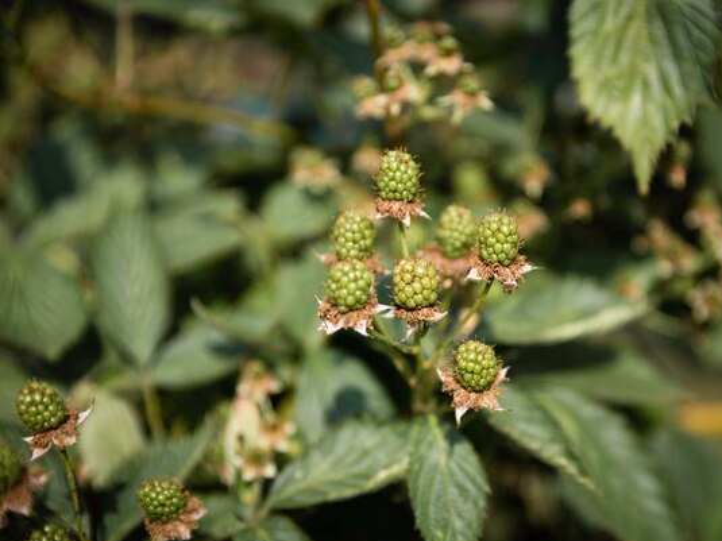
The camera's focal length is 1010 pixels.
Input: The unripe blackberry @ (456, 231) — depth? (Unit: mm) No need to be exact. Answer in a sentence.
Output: The range from the camera to the unripe blackberry @ (456, 231) is 293 mm.
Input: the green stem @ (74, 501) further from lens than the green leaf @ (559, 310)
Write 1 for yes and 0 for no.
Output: 0
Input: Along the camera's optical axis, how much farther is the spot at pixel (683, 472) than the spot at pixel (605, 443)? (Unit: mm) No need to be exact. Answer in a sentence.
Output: The distance from the camera to the spot at pixel (683, 472) minus the distance to the spot at pixel (605, 443) comes out to 85 mm.
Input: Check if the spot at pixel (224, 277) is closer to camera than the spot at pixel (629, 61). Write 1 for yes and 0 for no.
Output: 0
